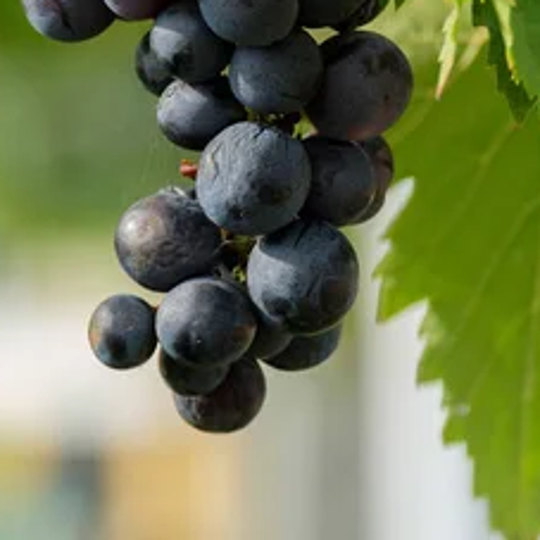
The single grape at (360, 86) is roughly 0.8 inches across.
